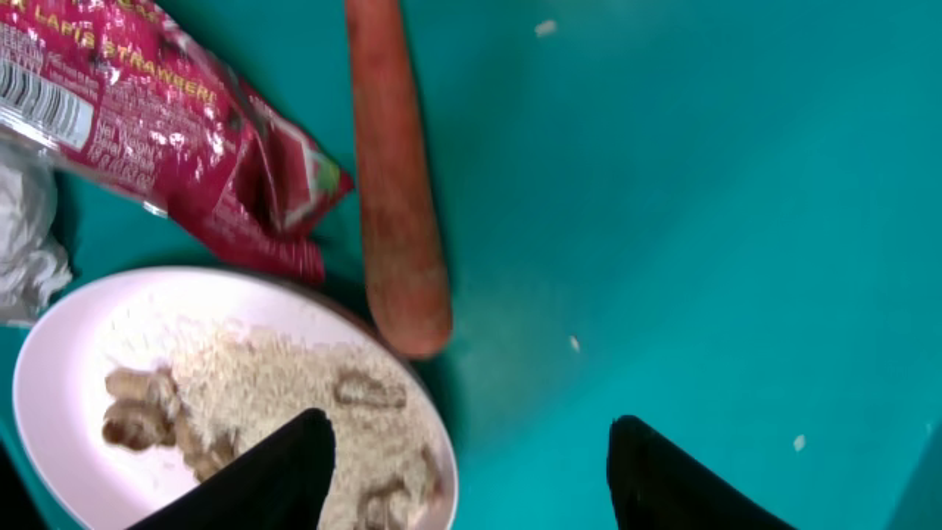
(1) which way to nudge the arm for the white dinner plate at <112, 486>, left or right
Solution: left
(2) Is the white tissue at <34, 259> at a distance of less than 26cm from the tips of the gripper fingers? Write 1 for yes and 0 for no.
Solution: 1
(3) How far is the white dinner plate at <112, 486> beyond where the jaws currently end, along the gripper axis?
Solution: 3.3in
